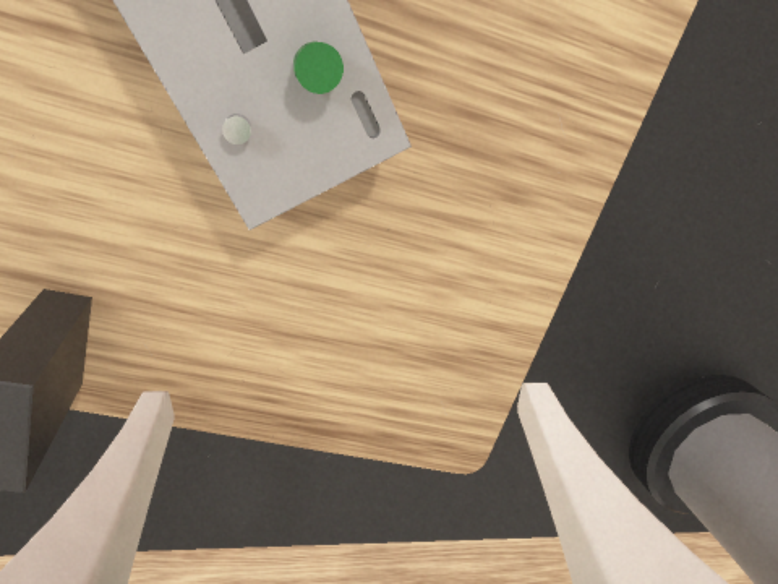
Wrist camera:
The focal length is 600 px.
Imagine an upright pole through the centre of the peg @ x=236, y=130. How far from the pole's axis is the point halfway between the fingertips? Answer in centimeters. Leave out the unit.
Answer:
4.0
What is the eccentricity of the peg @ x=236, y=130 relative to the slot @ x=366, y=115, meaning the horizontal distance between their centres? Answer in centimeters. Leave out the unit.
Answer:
4.8
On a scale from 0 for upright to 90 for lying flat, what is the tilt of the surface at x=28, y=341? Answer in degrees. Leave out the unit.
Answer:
0
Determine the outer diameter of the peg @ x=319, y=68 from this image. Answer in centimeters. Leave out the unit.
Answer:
1.6
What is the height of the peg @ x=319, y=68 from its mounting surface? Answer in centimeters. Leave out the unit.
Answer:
1.8
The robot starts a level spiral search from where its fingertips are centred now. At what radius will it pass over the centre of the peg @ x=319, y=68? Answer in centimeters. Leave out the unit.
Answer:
5.3
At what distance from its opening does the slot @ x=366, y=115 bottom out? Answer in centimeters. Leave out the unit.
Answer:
0.4
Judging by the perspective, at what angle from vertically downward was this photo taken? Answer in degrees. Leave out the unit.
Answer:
26
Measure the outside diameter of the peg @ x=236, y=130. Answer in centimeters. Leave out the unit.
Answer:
1.0
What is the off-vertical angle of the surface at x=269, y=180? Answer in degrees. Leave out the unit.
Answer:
90
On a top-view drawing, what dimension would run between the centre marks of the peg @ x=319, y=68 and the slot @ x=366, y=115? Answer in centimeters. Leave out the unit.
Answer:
2.5
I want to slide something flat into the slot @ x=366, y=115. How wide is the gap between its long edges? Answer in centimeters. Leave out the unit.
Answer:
0.6
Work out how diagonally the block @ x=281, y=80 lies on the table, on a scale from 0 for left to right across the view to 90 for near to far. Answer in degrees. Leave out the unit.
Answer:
65
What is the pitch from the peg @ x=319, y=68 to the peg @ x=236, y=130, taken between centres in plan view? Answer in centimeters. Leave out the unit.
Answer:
3.6
